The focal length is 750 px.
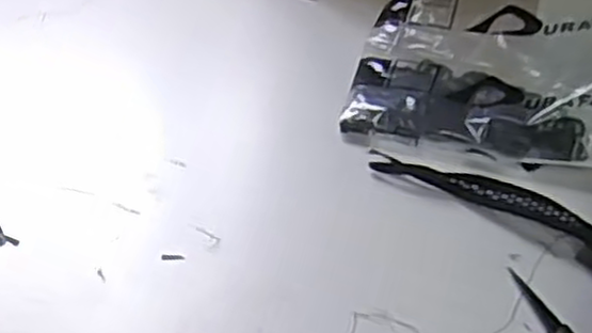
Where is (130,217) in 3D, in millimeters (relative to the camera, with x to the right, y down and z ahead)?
(-148, 46, 662)

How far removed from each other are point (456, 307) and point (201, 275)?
207 millimetres

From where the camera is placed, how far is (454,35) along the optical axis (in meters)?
0.812

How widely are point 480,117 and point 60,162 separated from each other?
0.399 m

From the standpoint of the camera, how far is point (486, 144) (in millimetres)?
748

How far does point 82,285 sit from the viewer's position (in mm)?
608

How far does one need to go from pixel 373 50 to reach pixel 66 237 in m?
0.378

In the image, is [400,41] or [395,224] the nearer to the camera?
[395,224]

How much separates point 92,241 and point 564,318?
1.267 feet

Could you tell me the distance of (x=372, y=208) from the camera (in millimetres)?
692

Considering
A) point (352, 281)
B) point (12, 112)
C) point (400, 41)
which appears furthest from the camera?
point (400, 41)

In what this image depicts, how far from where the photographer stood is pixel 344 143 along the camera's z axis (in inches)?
29.27

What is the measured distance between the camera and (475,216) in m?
0.705

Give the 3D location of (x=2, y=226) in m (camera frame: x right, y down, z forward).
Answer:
(-0.258, 0.053, 0.632)

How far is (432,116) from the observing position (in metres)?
0.761

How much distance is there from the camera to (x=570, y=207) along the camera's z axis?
0.705 m

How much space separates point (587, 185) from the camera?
0.734m

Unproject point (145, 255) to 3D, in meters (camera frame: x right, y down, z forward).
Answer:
(-0.129, 0.077, 0.636)

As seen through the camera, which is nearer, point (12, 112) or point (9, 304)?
point (9, 304)

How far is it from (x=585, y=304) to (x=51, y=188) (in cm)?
45.9

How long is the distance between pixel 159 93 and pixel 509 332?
396 millimetres

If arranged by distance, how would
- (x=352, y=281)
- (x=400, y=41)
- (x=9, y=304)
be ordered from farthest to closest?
(x=400, y=41), (x=352, y=281), (x=9, y=304)

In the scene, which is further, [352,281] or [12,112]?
[12,112]
